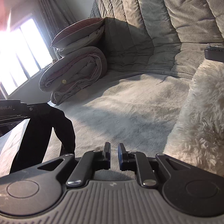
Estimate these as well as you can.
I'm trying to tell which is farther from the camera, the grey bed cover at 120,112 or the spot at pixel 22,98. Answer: The spot at pixel 22,98
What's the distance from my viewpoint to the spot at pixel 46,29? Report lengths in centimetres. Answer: Roughly 180.5cm
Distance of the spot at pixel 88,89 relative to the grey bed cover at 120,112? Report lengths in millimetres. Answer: Roughly 453mm
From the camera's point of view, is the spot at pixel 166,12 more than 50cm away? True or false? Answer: False
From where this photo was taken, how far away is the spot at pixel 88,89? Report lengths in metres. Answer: Roughly 0.719m
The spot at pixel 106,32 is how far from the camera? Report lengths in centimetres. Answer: Roughly 78.6cm
